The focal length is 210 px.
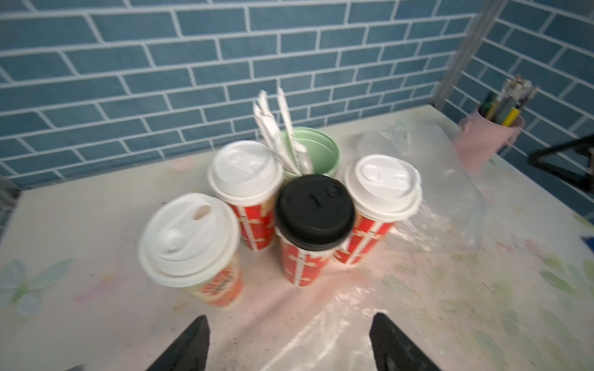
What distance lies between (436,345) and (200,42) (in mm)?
615

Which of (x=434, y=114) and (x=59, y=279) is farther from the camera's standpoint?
(x=434, y=114)

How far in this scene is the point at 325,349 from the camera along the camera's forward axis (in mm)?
296

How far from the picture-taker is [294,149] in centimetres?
27.1

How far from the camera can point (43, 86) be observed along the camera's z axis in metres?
0.342

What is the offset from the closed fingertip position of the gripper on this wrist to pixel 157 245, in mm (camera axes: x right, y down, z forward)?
(-121, -11, 95)

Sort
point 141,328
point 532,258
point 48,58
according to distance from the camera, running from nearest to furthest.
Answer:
point 141,328 → point 48,58 → point 532,258

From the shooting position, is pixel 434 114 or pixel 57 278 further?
pixel 434 114

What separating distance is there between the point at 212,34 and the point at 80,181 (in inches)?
16.12

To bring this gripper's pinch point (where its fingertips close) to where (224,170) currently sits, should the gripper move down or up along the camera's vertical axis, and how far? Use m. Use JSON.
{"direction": "up", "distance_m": 0.080}

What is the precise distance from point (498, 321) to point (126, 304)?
1.912ft

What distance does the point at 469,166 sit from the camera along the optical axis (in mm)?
525

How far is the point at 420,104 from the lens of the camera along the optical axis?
2.365 ft

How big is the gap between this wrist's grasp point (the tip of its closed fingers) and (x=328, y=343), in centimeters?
25.7

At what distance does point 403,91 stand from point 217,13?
1.841 ft

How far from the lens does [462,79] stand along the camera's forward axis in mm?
660

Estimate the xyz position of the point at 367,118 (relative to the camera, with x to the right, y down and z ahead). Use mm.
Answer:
(240, -232, 642)

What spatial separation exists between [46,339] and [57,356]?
33 mm

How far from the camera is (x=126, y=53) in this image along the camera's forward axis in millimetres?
358

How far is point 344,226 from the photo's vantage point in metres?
0.209

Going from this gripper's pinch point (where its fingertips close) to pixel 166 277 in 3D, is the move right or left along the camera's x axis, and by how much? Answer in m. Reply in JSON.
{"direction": "left", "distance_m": 0.106}

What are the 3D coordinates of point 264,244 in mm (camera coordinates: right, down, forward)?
(-44, 73, 356)

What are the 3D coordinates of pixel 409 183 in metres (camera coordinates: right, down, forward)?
(0.137, -0.016, 0.239)

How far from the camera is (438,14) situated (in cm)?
51.5

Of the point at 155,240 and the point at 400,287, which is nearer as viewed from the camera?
the point at 155,240

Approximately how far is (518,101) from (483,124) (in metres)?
0.058

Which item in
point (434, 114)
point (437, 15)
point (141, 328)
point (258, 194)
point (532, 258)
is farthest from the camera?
point (434, 114)
